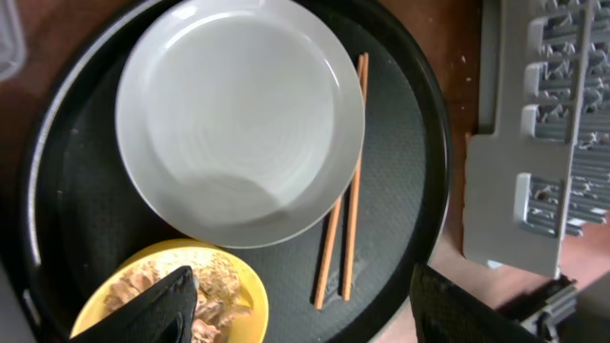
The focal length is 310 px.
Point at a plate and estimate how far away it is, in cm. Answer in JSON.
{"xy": [240, 109], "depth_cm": 23.9}
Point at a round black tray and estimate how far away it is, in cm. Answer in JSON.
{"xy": [91, 223], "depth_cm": 20.9}
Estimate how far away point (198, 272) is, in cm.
23.8
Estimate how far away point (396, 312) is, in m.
0.338
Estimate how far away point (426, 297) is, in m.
0.084
